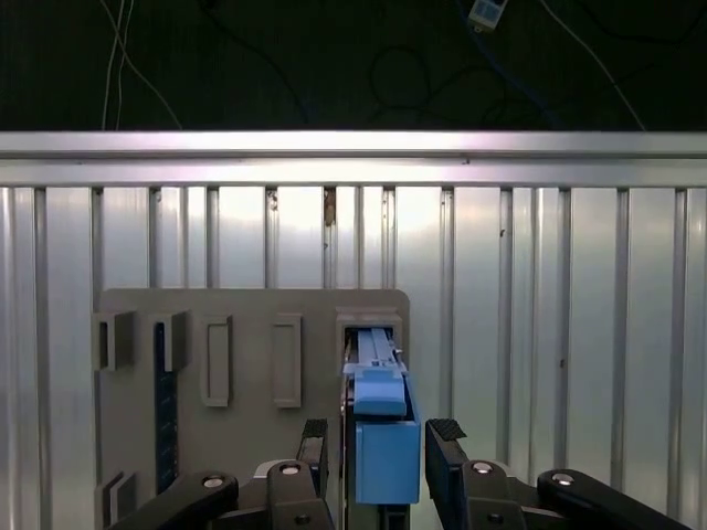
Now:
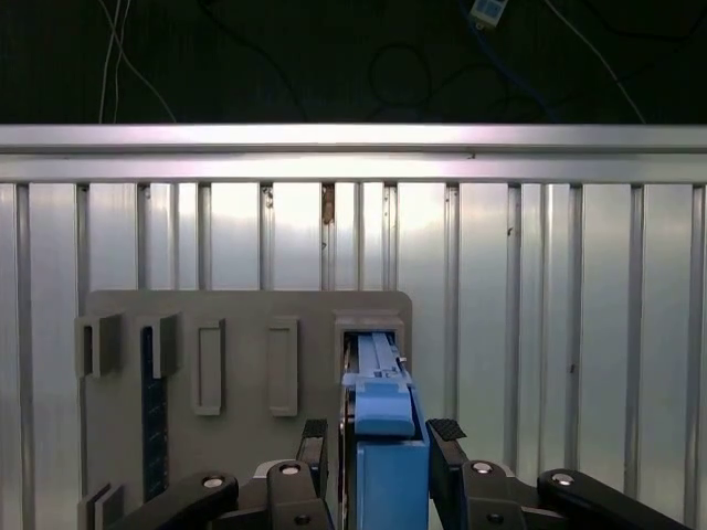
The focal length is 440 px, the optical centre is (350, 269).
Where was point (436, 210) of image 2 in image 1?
[433, 212]
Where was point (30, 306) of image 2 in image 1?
[47, 303]
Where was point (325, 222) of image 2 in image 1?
[327, 224]
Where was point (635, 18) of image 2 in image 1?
[632, 21]
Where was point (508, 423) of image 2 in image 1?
[501, 415]
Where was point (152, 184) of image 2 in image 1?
[163, 188]
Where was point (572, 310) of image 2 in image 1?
[562, 308]
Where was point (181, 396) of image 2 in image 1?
[191, 389]
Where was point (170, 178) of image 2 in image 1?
[180, 182]
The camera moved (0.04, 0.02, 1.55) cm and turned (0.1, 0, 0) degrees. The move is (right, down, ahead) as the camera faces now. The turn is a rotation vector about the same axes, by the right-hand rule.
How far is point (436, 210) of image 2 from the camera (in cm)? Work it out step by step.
Match in image 1: (433, 212)
Lens distortion: small
Corrected for the turn = (433, 212) rotated by (-0.1, 0, 0) degrees = (433, 213)
Parallax in x = 433 - 436 = -3 px, too small to triangulate
Depth ≈ 28.3 cm
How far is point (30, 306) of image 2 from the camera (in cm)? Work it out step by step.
Match in image 1: (47, 303)
Lens distortion: small
Corrected for the turn = (47, 303) rotated by (-0.1, 0, 0) degrees = (47, 304)
Parallax in x = 47 - 30 = 17 px
Pixels from centre = 47 - 350 = -303 px
Depth = (focal length × move right - pixels from centre × move ahead) / parallax = (440 × 0.04 - (-303) × 1.55) / 17 = (17.6 - (-469.65)) / 17 = 487.25 / 17 = 28.7 cm
